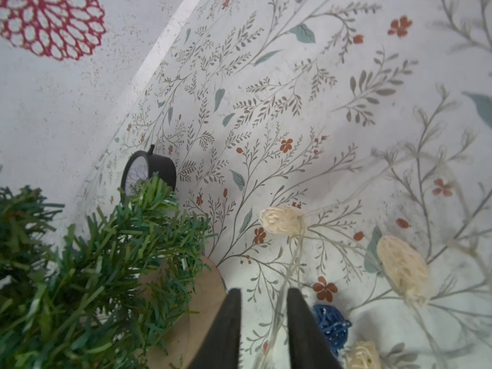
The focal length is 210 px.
Sideways distance, fingertips to the small clock (millimeters)?
174 mm to the left.
how far do I still have to push forward to be even with the small clock
(in millimeters)
Approximately 216 mm.
